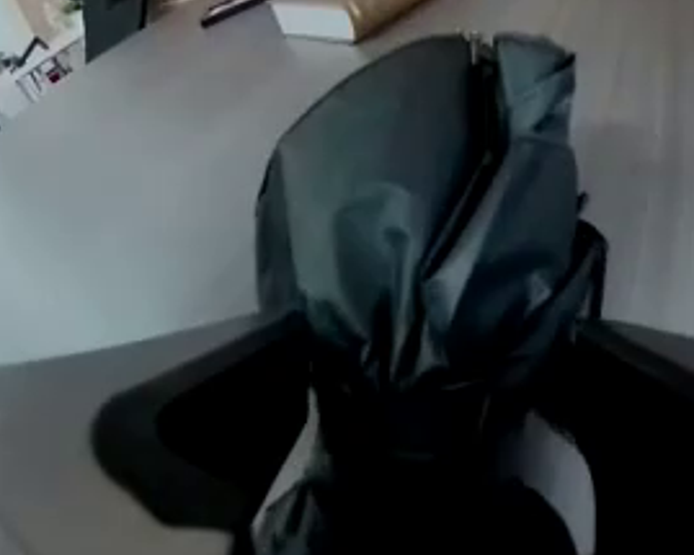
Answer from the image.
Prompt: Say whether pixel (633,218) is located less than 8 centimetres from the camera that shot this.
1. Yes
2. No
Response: 2

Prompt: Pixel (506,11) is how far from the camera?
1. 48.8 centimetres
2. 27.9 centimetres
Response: 2

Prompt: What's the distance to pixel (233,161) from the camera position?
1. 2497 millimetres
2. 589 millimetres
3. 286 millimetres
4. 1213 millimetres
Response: 3

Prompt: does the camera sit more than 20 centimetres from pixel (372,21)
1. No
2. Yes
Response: 2

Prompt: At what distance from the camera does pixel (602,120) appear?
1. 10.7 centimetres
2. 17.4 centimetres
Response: 2

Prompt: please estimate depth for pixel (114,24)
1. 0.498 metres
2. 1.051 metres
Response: 2

